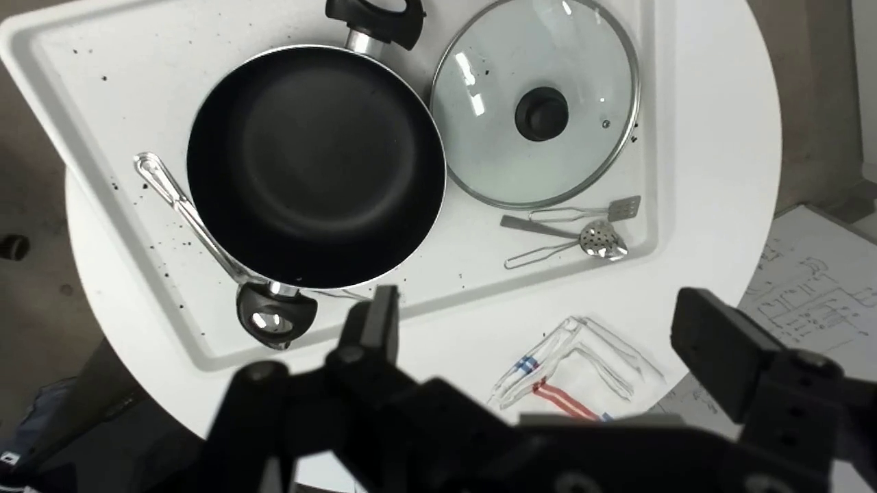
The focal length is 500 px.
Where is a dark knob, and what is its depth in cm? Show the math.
Pixel: (543, 110)
Opposite edges: (515, 114), (568, 114)
Apparent span = 568 - 515 = 53 px
Actual span ≈ 5.8 cm
Distance from the camera = focal length · actual span / apparent span = 500 · 5.8 / 53 = 54.7 cm
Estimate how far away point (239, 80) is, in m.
0.483
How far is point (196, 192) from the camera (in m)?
0.487
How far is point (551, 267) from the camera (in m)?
0.699
